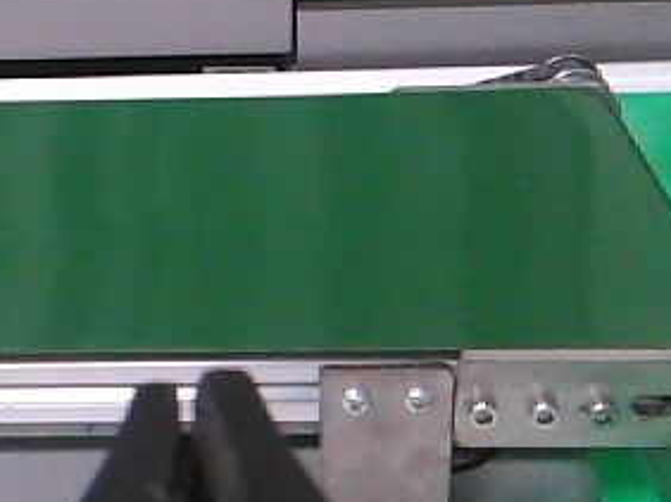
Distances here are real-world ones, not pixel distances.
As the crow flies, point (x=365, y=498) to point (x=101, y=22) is 345 mm.
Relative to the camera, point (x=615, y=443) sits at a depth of 314 mm.
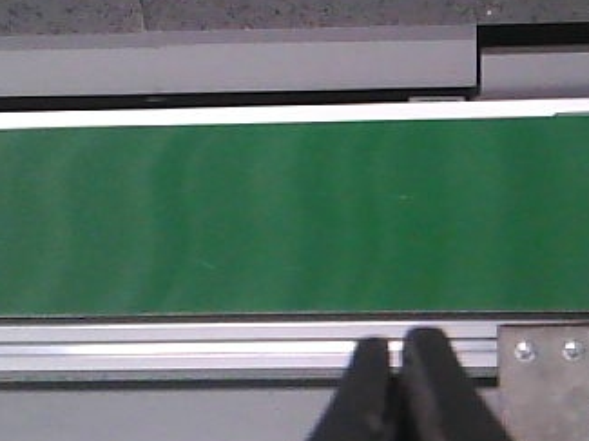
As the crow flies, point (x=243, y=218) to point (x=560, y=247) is 127 mm.
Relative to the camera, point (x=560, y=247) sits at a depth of 326 mm.
